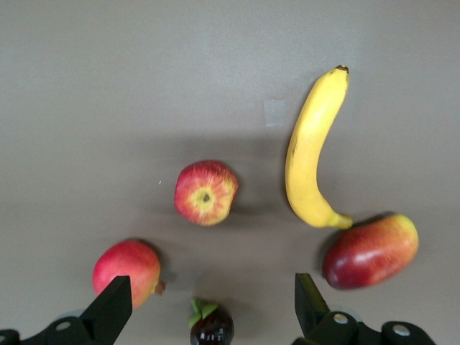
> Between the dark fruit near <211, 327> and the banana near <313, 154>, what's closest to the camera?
the banana
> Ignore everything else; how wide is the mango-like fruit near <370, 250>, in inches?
about 2.6 in
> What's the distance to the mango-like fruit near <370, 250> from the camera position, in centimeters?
about 31.1 cm
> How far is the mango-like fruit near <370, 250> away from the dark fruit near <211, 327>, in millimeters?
about 215 mm
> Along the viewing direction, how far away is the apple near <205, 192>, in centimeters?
about 28.9 cm
